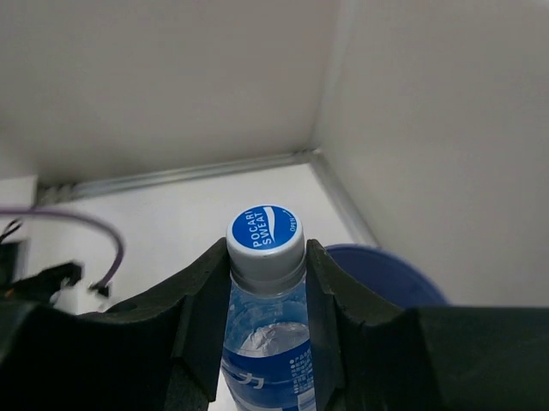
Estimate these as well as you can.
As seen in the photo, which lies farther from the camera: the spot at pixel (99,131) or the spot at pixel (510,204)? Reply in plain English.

Looks like the spot at pixel (99,131).

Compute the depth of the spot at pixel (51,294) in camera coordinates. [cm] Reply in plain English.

Roughly 38.5cm from the viewpoint.

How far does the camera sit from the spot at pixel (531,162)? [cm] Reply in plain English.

About 45.3cm from the camera.

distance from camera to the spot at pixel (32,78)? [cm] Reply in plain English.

It's roughly 64.7cm from the lens.

